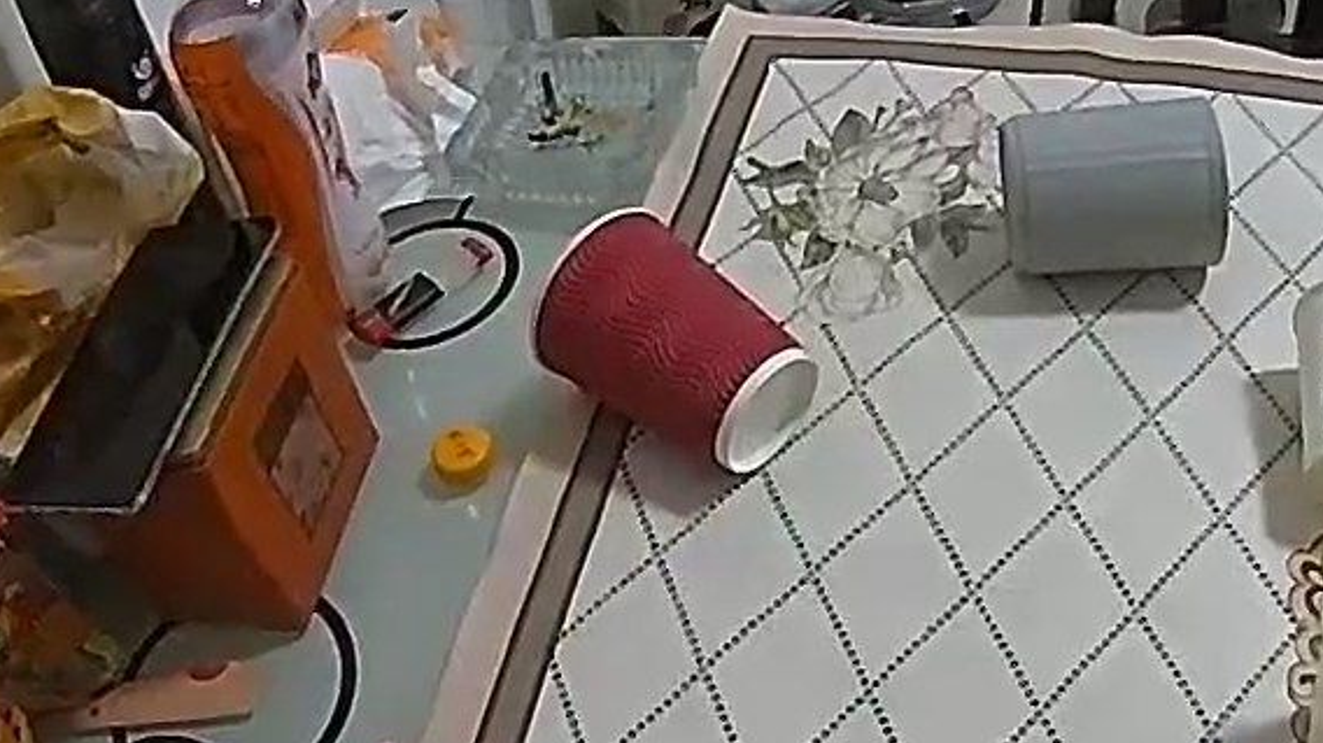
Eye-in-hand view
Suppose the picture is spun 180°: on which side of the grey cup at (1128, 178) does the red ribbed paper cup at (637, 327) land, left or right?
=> right
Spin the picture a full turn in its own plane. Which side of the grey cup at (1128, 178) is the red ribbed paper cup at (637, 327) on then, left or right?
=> left
